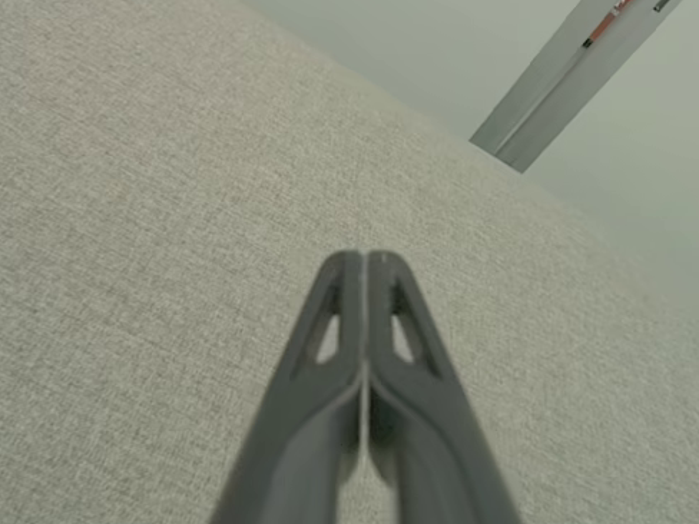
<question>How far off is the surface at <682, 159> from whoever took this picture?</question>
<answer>approximately 77.2 centimeters</answer>
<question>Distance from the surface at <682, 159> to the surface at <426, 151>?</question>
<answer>approximately 48.6 centimeters</answer>
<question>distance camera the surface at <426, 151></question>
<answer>approximately 41.1 centimeters</answer>
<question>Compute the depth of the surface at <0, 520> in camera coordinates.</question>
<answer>approximately 17.0 centimeters</answer>
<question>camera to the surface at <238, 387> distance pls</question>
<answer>approximately 22.7 centimeters</answer>
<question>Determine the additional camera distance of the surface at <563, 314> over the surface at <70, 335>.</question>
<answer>approximately 15.0 centimeters</answer>
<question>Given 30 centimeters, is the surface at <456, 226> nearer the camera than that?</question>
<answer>no</answer>
